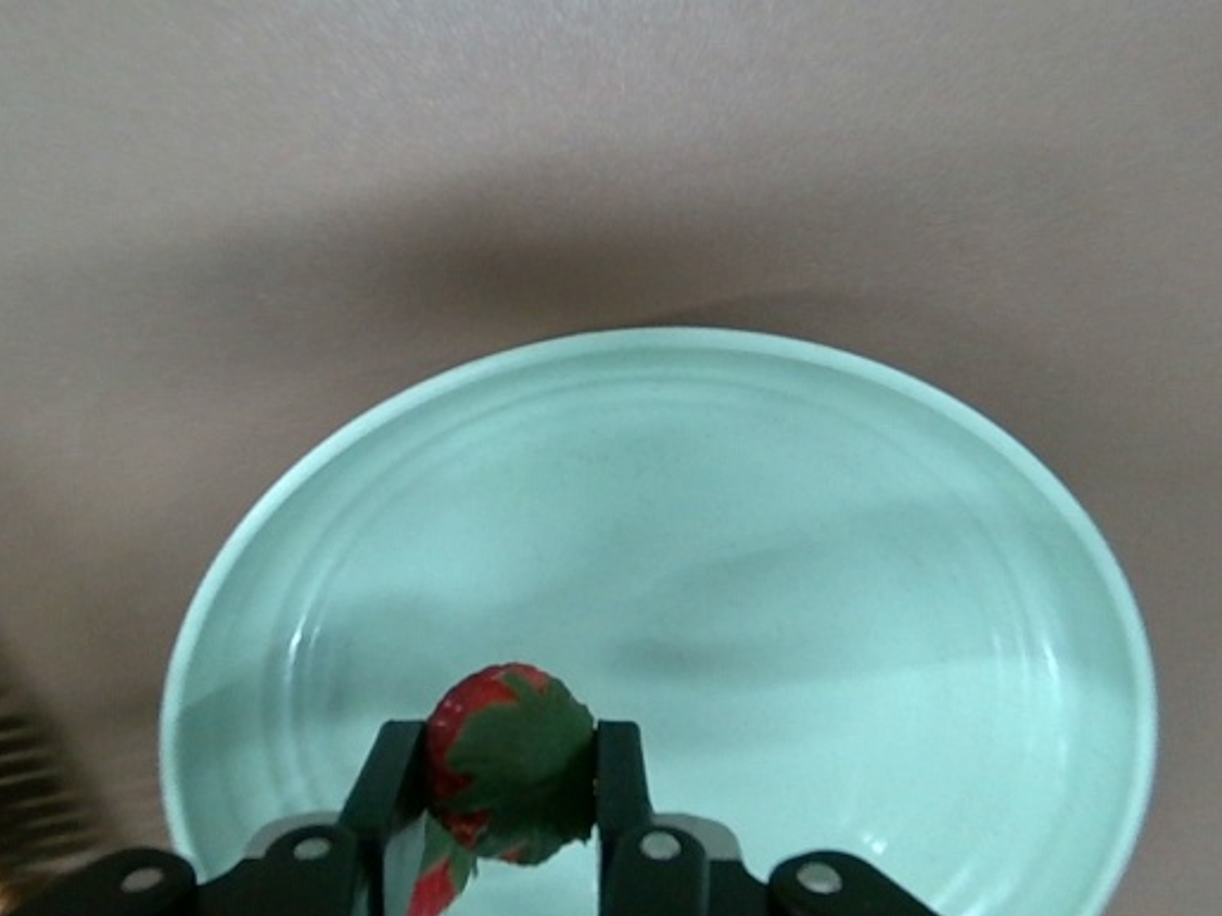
Prompt: If the red strawberry at (506, 736) were picked up and set down at the mint-green plate at (777, 554), which way would it have moved across the image: left or right?
Response: right

Prompt: Is the red strawberry at (506, 736) too wide to be grasped by fingers that can open only to 5 centimetres? Return a boolean.
Response: false

Prompt: Vertical direction only, in the image: which way is the red strawberry at (506, 736) from the mint-green plate at (777, 554), up or down?
Response: down

